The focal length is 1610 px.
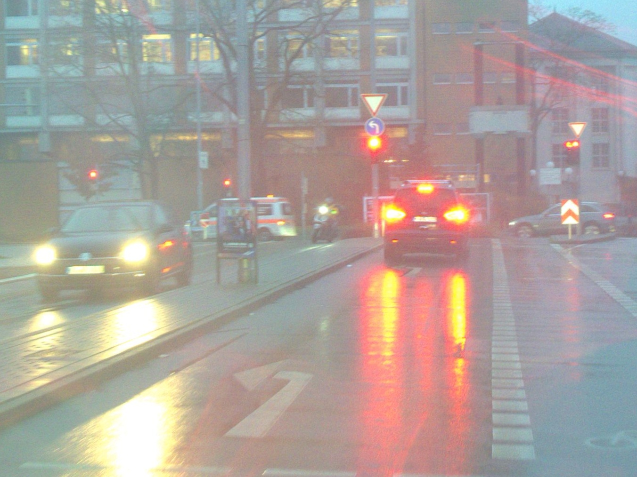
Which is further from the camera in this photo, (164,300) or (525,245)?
(525,245)

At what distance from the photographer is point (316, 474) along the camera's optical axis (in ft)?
29.6

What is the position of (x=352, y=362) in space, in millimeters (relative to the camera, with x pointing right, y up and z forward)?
(1074, -3943, 51445)

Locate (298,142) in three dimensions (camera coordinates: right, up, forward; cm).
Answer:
(-63, 306, 5147)

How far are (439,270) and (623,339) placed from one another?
6.05 meters

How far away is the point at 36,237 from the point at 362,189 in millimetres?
41076

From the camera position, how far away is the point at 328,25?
5104 cm

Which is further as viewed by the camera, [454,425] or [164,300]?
[454,425]

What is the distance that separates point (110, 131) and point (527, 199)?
41.1 metres

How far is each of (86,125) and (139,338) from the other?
1.42 m

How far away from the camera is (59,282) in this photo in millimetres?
10463

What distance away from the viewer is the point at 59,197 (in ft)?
34.2

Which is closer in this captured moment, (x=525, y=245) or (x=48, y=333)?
(x=48, y=333)

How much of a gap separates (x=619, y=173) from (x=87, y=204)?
135 ft

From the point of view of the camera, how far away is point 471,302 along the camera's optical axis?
51.0 m

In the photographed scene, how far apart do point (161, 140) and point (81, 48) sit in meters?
0.79

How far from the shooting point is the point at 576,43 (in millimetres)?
50103

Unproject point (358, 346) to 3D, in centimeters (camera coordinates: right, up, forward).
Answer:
(127, -340, 5119)

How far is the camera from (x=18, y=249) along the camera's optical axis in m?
10.4

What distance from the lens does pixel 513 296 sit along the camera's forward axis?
5082 centimetres

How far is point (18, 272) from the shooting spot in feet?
34.1
